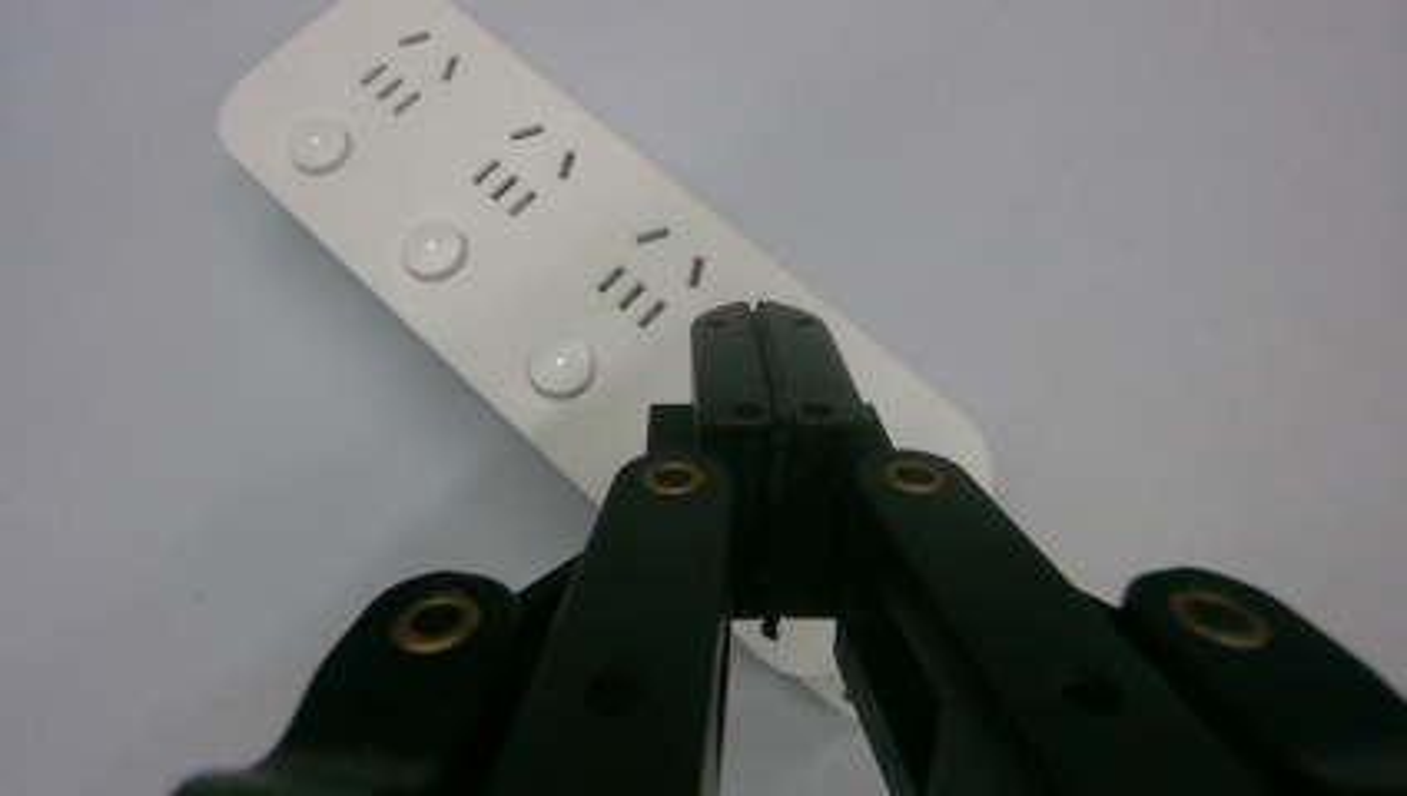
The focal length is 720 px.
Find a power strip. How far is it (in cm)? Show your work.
Location: (545, 257)
Opposite edges: (505, 415), (686, 191)
Size in pixels = sqrt((686 - 505)^2 + (415 - 191)^2) = 288 px
Real size: about 6.8 cm
Depth = focal length * real size / size in pixels = 720 * 6.8 / 288 = 17.0 cm
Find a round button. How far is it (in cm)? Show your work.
Location: (565, 356)
Opposite edges: (529, 366), (592, 366)
Size in pixels = 592 - 529 = 63 px
Real size: about 1.4 cm
Depth = focal length * real size / size in pixels = 720 * 1.4 / 63 = 16.0 cm
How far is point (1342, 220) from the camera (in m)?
0.20
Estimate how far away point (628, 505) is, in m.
0.07
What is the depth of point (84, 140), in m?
0.21
